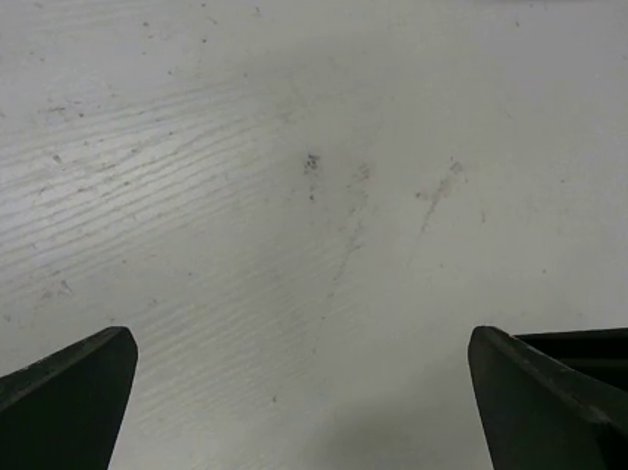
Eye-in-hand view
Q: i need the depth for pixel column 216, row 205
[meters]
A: 0.263 m.
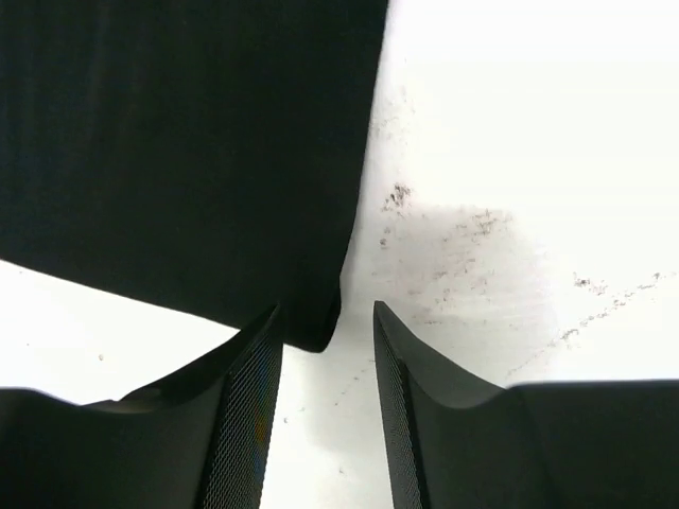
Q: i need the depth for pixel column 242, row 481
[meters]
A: 0.087 m.
